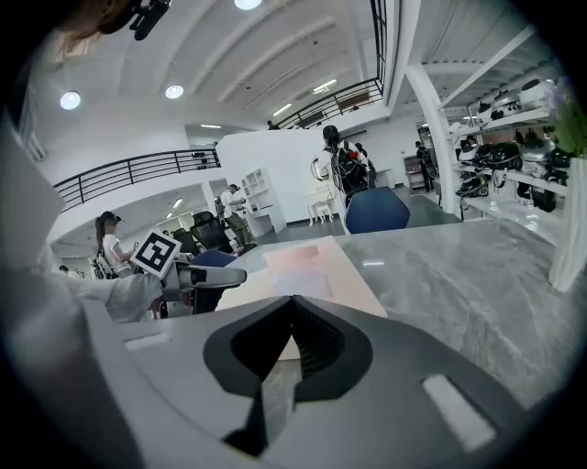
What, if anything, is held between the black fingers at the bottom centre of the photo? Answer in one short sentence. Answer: The black fingers don't appear to be holding anything.
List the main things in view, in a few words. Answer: Table, paper, chairs, people, shelves, railings, ceiling lights, vase, grippers
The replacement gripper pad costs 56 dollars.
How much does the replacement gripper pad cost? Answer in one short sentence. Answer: The replacement gripper pad costs 56 dollars.
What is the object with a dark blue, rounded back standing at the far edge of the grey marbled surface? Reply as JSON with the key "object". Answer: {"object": "chair"}
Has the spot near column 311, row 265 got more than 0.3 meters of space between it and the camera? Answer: Yep
